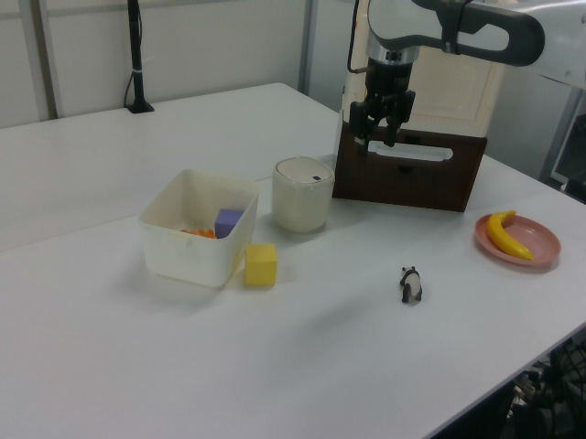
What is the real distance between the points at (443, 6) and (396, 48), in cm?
9.7
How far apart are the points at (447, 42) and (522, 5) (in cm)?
9.5
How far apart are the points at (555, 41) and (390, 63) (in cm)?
31.6
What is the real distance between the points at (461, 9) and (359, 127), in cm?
30.5
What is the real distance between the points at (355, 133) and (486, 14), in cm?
34.3
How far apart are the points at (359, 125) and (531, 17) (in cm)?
36.1
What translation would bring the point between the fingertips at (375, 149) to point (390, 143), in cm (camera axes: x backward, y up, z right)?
-1.1, 1.3, 2.9
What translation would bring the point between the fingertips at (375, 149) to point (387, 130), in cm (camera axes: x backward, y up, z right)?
-0.7, 3.7, 2.3
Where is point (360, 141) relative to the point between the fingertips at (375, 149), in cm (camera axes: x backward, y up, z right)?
3.9, 1.0, -3.4
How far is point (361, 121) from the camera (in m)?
0.949
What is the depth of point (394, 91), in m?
0.932
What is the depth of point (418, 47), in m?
0.903
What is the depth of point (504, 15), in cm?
64.8
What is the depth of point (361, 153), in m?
1.001
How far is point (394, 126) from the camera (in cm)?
102.7
